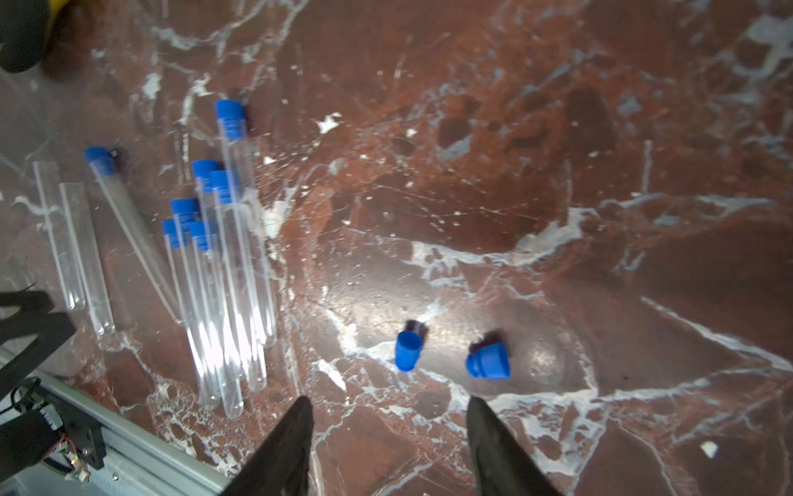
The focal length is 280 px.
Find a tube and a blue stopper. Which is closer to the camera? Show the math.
Tube: pixel (72, 190), depth ≈ 27.7 cm
Blue stopper: pixel (488, 360), depth ≈ 14.5 cm
Depths: 14.5 < 27.7
Closer: blue stopper
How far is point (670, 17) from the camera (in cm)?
10.6
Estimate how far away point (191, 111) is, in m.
0.202
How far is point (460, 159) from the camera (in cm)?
14.3
